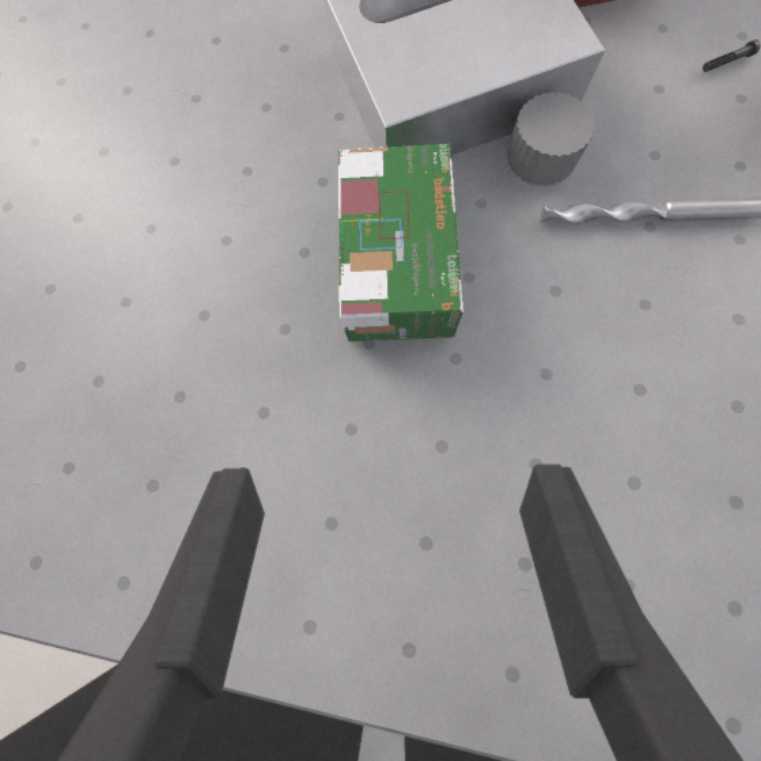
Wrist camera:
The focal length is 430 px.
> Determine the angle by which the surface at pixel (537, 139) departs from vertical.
89°
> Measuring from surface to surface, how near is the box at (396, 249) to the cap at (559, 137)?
3.2 cm
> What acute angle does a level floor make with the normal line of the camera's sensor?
77°
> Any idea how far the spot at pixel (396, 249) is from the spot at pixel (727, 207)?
14.0 cm
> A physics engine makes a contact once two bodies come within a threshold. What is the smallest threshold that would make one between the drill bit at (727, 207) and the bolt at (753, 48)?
6.9 cm
